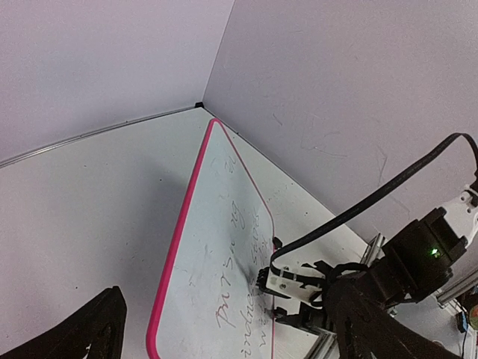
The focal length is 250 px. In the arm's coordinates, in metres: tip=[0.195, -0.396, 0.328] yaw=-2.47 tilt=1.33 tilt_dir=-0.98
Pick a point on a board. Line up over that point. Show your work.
Board: at (211, 313)
Going straight down, the gripper lands at: (181, 350)
Offset right in the picture ≈ 0.031 m
Offset up in the picture ≈ 0.048 m
Picture right, in the arm's axes = (cos(yaw), sin(yaw)) = (cos(-2.47), sin(-2.47)) = (-0.783, -0.622)
Picture up, in the arm's axes = (-sin(yaw), cos(yaw)) = (0.622, -0.783)
Move = offset right × picture right + offset up × picture up = 0.031 × (-0.783, -0.622) + 0.048 × (0.622, -0.783) = (0.006, -0.057) m
Goal = tip + move = (0.195, -0.396) + (0.006, -0.057) = (0.201, -0.453) m
Length of the move = √(0.006² + (-0.057)²) = 0.057 m
Already lined up (within 0.02 m)? 0.057 ≥ 0.02, so no
